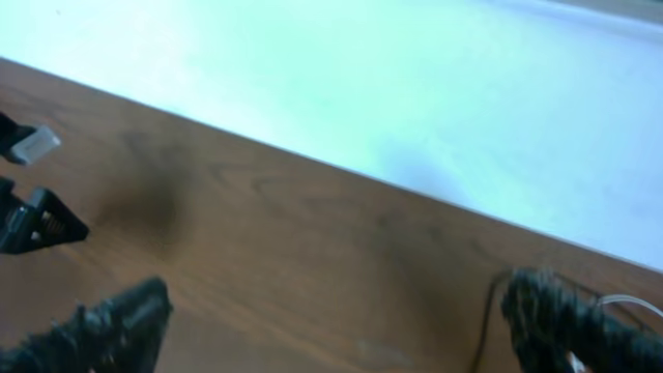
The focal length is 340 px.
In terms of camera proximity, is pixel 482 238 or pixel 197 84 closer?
pixel 482 238

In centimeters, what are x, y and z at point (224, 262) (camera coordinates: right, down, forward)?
(-16.3, 12.2, 52.7)

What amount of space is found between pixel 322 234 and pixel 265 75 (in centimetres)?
29.4

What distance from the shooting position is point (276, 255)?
21.40 inches

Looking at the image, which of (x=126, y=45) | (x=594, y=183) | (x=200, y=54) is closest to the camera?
(x=594, y=183)

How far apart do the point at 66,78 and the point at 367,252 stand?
78.2 cm

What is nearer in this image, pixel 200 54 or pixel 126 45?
pixel 200 54

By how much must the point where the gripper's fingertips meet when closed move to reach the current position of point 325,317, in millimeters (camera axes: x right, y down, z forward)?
(-4, 159, 395)

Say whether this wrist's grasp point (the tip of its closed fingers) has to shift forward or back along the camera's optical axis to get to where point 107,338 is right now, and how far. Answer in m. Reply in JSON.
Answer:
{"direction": "back", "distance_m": 0.024}

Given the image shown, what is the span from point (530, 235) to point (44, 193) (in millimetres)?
724

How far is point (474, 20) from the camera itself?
421 millimetres

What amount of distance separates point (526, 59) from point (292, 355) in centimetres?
50.1

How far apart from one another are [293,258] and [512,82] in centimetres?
41.3

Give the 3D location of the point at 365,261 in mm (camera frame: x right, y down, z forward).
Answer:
(60, 126, 553)

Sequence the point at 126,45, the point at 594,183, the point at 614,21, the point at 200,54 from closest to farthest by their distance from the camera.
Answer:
the point at 614,21
the point at 594,183
the point at 200,54
the point at 126,45

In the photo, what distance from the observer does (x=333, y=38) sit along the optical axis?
0.500 meters

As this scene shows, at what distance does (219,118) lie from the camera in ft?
2.314

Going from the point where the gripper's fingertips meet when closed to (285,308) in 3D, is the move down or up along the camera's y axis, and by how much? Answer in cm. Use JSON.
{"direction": "down", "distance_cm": 14.6}

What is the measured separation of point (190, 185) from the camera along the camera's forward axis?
612 mm

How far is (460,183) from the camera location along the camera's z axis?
2.045ft

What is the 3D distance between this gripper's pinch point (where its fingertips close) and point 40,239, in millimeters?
381

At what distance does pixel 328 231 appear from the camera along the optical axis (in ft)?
1.907

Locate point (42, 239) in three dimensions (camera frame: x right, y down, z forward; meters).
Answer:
(-0.292, 0.056, 0.341)

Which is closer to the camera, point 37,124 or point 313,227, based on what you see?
point 313,227

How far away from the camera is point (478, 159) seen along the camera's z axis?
57.1 cm

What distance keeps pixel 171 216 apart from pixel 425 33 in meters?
0.488

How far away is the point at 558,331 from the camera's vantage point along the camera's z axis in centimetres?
6.8
